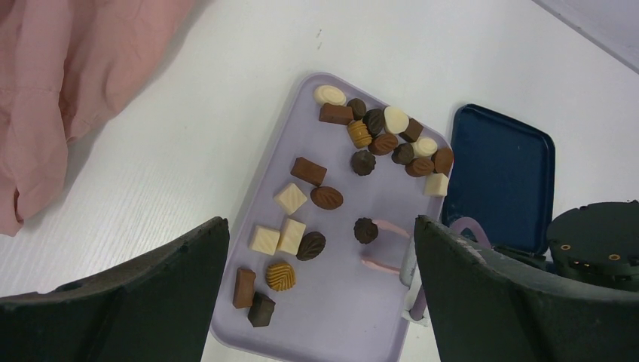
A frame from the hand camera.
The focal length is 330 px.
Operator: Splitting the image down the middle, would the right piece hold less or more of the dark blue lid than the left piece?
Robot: more
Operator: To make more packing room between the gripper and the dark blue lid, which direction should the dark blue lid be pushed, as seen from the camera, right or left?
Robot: right
